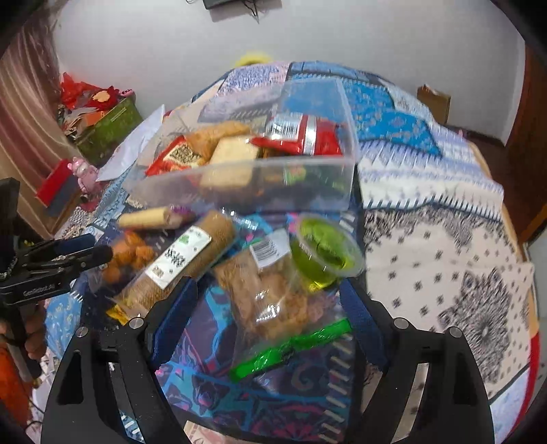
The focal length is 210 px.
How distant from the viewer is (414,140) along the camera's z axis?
22.7 cm

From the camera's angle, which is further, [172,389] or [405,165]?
[405,165]

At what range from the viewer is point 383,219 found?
0.575 feet

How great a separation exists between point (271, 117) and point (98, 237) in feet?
1.284

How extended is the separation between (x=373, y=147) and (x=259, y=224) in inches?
6.70

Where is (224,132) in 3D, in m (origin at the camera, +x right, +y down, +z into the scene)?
(-0.054, -0.118, 0.244)

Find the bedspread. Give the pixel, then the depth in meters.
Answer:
[445,239], 0.138 meters

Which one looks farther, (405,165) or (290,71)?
(290,71)

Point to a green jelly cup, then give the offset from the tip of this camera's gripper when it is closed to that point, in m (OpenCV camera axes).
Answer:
(323, 252), offset (0.035, -0.020, 0.001)

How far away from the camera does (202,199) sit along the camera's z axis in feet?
0.694

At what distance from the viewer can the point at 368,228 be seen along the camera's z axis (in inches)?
6.88

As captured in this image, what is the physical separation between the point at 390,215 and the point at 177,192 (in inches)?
8.45

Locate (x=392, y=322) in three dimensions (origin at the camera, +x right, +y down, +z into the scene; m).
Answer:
(0.050, 0.038, 0.067)

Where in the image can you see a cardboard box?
[433,99]

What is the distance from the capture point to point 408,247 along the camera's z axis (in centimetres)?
15.1

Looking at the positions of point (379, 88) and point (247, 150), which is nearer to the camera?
point (247, 150)

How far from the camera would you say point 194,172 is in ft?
0.572

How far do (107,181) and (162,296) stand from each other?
0.895 metres

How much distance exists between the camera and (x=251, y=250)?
143 millimetres

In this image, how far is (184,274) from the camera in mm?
148
